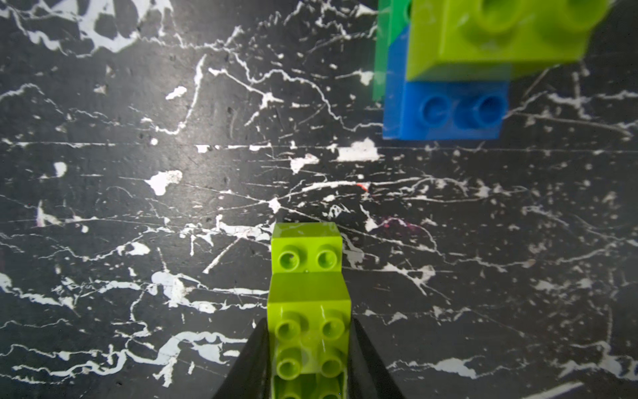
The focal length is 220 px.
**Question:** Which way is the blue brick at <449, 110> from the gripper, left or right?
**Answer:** right

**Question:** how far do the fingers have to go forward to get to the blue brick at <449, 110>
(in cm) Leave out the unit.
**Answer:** 0.7

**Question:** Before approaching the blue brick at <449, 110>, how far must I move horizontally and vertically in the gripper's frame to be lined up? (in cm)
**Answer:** 4.0 right / 8.1 up

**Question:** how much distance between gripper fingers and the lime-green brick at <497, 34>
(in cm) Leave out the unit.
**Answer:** 10.4

